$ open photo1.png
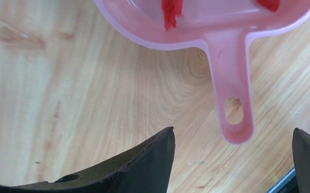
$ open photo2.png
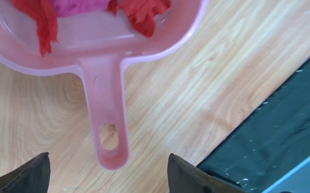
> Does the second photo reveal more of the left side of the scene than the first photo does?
no
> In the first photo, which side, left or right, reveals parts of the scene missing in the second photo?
left
